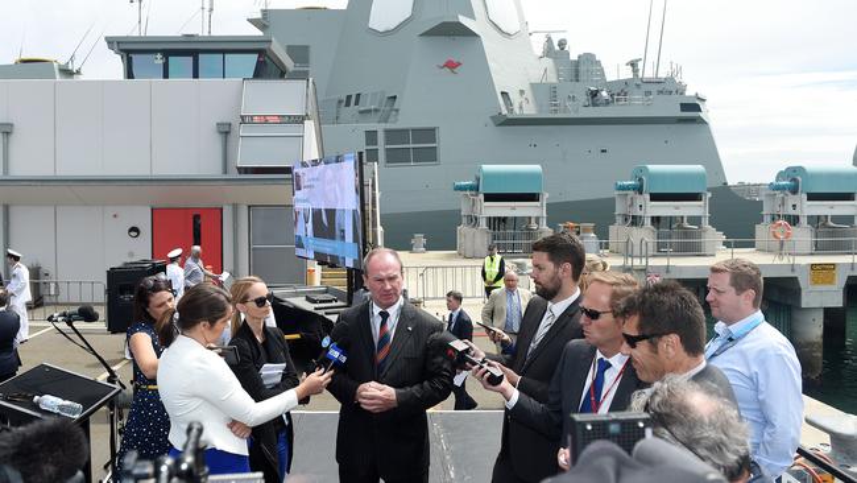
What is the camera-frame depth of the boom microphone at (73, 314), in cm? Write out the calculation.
Opposite edges: (48, 316), (99, 315)
True span across the line of sight ≈ 35.2 cm
Span in the image = √((99 − 48)² + (316 − 315)²) = 51 px
Focal length ≈ 790 px
Distance = focal length × true span / span in the image = 790 × 35.2 / 51 = 545.3 cm
